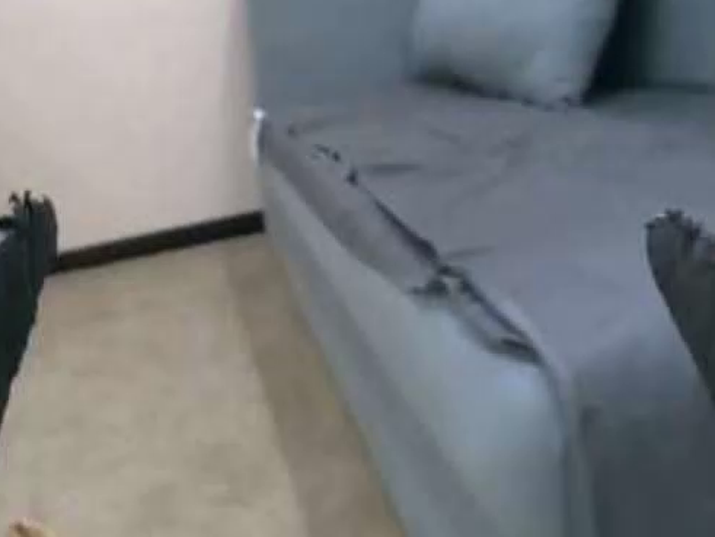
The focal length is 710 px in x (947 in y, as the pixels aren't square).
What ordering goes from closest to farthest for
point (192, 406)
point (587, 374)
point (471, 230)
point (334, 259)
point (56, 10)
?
point (587, 374) < point (471, 230) < point (334, 259) < point (192, 406) < point (56, 10)

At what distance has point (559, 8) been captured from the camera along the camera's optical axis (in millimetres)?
1249

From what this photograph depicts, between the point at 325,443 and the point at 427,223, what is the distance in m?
0.41

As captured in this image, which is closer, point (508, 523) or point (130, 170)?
point (508, 523)

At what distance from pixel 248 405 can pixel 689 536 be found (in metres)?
0.80

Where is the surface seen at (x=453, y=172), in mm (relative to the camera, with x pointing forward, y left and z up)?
(952, -124, 97)

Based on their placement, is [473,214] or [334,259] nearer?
[473,214]

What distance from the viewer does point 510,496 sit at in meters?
0.54

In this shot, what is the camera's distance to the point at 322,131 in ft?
4.13

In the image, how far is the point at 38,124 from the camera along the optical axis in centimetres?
176.3

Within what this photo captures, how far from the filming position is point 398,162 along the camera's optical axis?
1016 mm

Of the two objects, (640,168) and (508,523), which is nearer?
(508,523)

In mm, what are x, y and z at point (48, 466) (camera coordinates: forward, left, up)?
(1091, 493, -236)

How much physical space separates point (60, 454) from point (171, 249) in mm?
846

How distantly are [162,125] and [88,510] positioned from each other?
103.2 centimetres

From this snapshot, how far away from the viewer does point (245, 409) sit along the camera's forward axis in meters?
1.20

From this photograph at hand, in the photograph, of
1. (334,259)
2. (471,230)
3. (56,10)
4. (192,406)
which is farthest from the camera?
(56,10)

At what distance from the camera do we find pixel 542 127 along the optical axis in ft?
3.71

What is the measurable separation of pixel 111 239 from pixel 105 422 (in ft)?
2.49

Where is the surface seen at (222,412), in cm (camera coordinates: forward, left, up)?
(119.8, 23.4, -18.3)

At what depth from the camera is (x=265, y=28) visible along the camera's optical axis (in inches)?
68.74

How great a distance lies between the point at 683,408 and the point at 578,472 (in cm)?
8.3

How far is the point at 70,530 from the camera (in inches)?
37.81
